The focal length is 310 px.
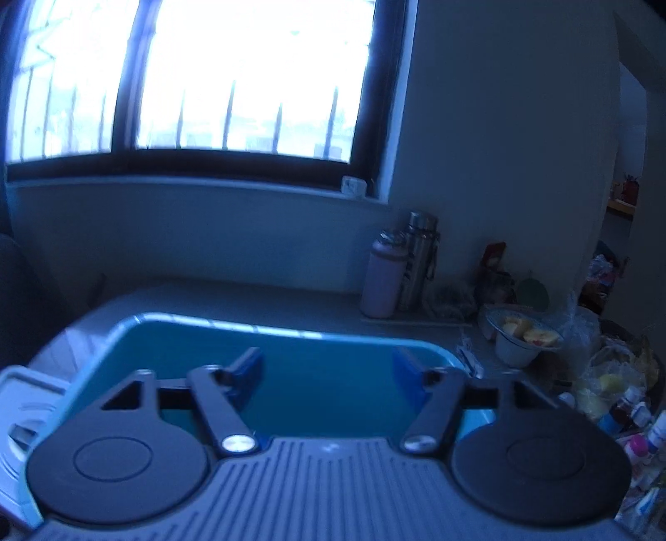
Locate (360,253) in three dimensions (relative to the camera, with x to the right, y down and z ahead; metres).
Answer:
(0.049, -0.075, 0.672)

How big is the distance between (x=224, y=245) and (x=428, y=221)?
0.435 metres

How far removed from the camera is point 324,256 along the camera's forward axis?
0.667 m

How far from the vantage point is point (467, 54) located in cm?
51.9

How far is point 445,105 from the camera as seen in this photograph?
1.866ft

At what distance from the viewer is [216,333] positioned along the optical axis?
21.9 cm

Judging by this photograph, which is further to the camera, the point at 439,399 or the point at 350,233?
the point at 350,233

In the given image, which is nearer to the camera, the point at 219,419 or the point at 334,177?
the point at 219,419

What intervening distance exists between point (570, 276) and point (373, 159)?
69.6 centimetres

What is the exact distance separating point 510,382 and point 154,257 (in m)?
0.730

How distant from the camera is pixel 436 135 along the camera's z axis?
0.594 meters

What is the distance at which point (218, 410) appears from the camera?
0.227 ft

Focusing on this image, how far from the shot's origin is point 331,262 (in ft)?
2.206

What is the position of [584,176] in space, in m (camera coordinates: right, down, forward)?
(0.717, -0.325, 0.649)

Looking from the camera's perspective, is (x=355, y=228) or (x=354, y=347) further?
(x=355, y=228)

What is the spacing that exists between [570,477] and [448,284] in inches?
28.26

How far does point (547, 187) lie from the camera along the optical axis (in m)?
0.657
